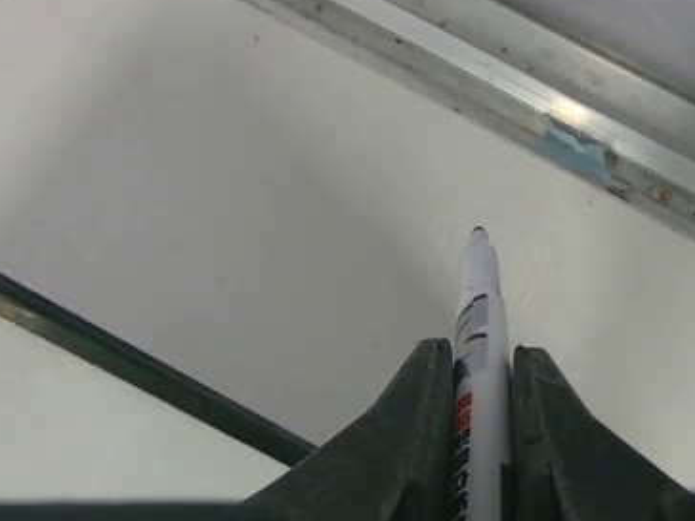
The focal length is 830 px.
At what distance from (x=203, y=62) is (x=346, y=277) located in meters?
0.091

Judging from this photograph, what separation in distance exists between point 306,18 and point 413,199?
0.075 m

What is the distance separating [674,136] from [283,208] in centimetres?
14.1

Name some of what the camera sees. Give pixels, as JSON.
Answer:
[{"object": "marker", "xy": [478, 291]}]

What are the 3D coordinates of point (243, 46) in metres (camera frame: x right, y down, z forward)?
(-0.035, -0.075, 0.300)

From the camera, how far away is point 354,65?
0.943ft

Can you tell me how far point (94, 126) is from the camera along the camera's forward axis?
1.044 feet

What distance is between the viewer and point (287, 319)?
29.9 cm

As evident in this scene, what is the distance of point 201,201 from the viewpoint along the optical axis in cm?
30.7

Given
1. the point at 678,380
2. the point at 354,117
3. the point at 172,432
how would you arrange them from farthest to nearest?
1. the point at 172,432
2. the point at 354,117
3. the point at 678,380

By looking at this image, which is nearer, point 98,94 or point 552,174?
point 552,174

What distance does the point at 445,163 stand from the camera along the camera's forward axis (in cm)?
28.0

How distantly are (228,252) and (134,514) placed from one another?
0.272m

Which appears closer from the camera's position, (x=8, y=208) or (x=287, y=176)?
(x=287, y=176)

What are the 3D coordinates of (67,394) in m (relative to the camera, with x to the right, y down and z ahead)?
(-0.100, 0.049, 0.327)

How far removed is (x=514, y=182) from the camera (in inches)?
10.73

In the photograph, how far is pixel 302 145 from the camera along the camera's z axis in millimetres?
295

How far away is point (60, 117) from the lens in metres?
0.322
